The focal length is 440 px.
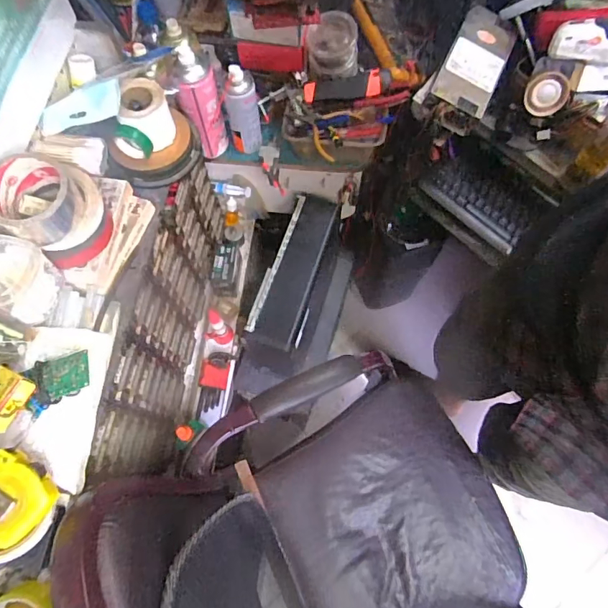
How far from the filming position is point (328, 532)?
0.819 meters

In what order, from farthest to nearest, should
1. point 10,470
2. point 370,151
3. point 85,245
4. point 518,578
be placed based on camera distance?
1. point 518,578
2. point 370,151
3. point 85,245
4. point 10,470

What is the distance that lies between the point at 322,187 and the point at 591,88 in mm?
485

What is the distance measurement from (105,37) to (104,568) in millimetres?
688

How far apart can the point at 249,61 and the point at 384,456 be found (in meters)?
0.785

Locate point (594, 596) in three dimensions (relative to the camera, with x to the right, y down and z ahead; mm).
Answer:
(861, 867, 1298)

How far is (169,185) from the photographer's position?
0.648 m

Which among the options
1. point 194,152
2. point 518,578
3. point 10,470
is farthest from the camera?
point 518,578

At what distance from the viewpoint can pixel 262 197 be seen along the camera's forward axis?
36.95 inches

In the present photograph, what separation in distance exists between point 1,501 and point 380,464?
0.668 meters

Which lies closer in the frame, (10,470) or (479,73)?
(10,470)

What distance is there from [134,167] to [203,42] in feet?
0.889

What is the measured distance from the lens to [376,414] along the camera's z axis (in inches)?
36.81

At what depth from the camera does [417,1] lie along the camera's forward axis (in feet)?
2.751

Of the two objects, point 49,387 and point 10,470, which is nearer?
point 10,470

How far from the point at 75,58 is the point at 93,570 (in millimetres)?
642

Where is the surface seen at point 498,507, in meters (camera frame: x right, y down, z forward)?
(0.384, 0.402, 0.867)

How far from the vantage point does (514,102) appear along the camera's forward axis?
805 mm

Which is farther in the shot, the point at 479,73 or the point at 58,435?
the point at 479,73

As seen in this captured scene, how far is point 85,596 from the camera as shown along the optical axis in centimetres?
39.1

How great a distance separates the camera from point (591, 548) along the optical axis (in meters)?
1.349

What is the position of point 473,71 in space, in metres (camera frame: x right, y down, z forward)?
(0.298, -0.409, 0.776)

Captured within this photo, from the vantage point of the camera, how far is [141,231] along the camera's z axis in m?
0.608
